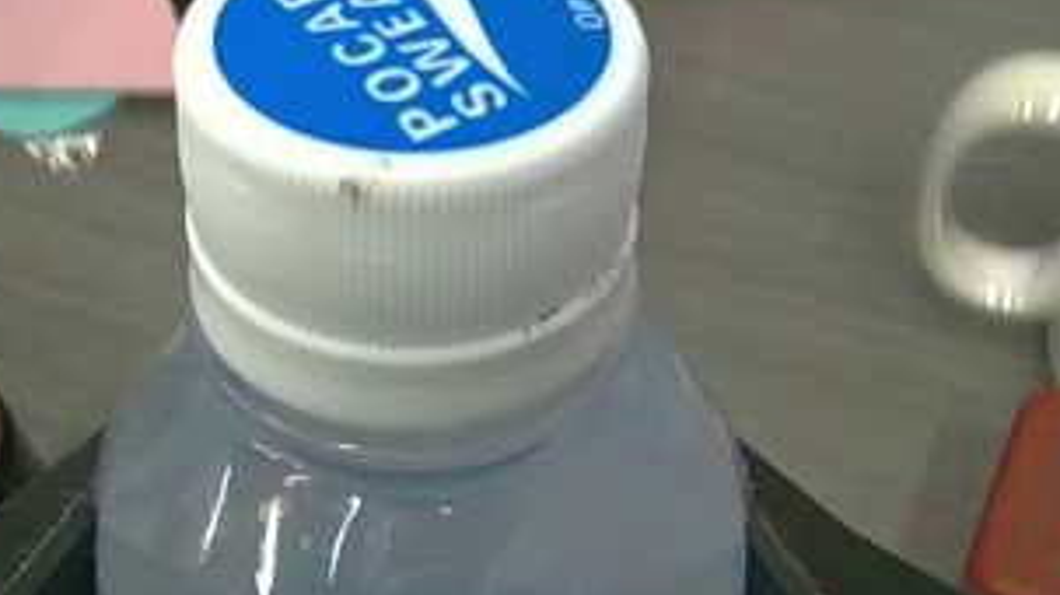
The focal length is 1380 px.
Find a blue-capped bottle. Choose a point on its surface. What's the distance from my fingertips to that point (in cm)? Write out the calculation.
Where the fingertips would meet: at (431, 462), depth ≈ 14.9 cm
Blue-capped bottle: at (425, 498), depth ≈ 9.1 cm
Forward = object depth − fingertip depth = 9.1 − 14.9 = -5.8 cm
Right of the fingertips ≈ 0.1 cm
Down from the fingertips ≈ -0.5 cm
Total distance = √(forward² + right² + down²) = √((-5.8)² + 0.1² + (-0.5)²) = 5.8 cm
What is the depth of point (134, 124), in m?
0.465
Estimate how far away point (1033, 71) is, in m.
0.301
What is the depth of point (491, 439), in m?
0.089
